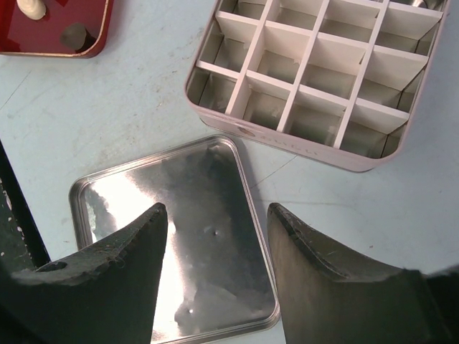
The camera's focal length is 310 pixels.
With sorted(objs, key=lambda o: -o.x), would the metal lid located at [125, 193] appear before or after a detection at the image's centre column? After
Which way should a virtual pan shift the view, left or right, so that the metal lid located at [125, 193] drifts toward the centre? Left
